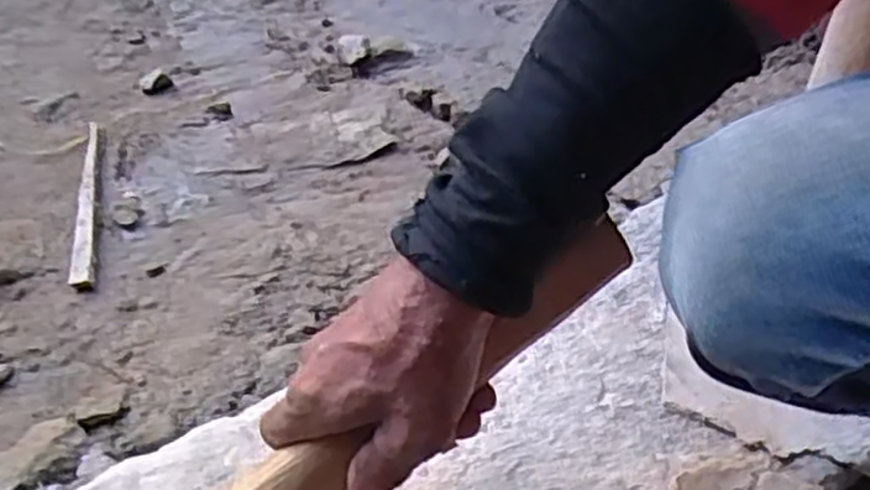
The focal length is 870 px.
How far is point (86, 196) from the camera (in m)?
0.72
